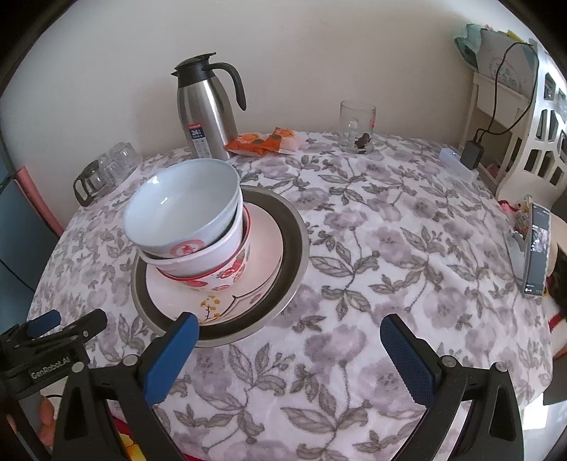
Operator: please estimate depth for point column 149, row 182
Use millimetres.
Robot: 183 mm
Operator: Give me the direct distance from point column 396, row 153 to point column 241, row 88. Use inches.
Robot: 15.2 in
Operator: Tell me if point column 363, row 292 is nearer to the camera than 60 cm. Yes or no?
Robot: yes
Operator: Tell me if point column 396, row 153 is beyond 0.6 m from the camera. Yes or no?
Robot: no
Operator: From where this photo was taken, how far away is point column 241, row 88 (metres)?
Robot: 0.360 m
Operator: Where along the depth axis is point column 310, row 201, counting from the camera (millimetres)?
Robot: 363 mm
